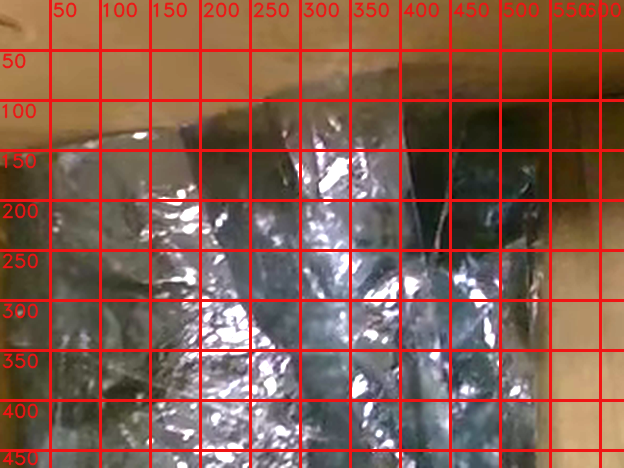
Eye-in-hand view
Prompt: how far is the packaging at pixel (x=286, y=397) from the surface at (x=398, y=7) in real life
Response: 11.3 cm.

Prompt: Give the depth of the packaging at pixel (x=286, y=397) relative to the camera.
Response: 22.4 cm.

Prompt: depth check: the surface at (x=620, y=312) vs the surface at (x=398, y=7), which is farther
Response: The surface at (x=620, y=312).

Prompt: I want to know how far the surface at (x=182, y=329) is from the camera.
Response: 23.7 cm.

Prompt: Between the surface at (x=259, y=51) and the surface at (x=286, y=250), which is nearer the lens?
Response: The surface at (x=259, y=51).

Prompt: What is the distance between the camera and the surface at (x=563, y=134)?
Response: 24.1 cm.

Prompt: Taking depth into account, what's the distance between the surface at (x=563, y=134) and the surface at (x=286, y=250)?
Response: 8.7 cm.

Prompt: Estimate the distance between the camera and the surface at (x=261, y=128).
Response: 22.1 cm.

